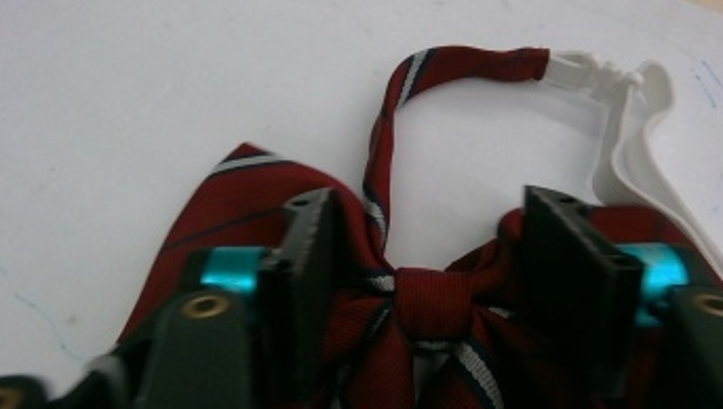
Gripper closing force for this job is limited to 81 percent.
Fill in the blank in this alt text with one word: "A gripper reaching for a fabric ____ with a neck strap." Bow
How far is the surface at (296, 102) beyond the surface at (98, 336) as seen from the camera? 3.5cm, approximately.
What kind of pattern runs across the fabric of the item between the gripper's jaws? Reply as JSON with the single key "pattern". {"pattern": "stripes"}
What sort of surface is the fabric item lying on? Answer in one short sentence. It is lying on a white surface with a few faint marks.
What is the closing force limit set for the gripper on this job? 81 percent
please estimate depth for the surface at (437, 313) Roughly 8.3cm.
